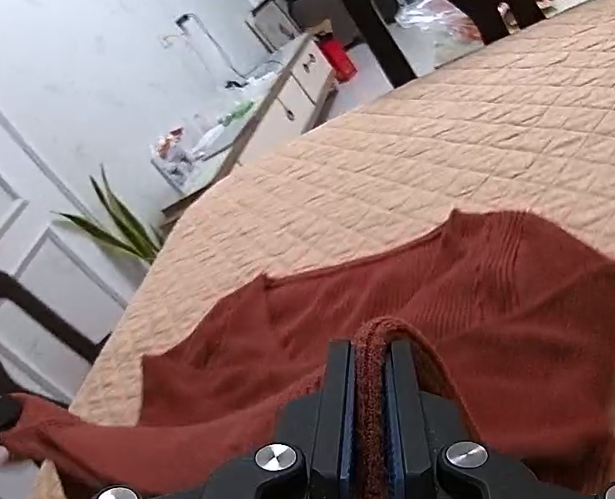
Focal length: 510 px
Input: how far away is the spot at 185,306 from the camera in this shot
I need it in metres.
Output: 0.540
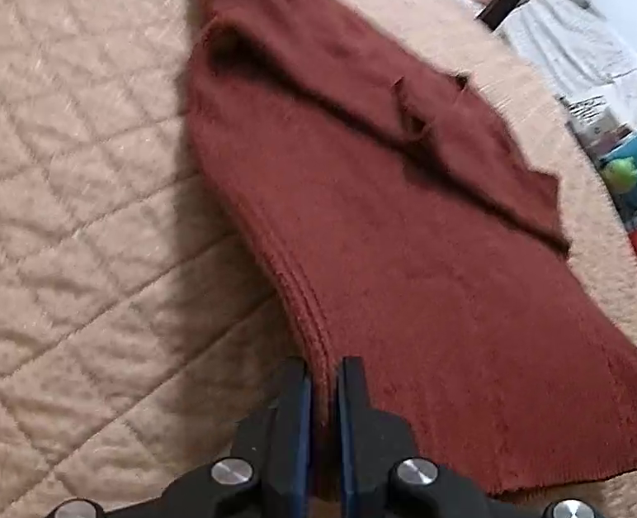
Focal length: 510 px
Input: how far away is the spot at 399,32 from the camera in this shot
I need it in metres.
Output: 0.460
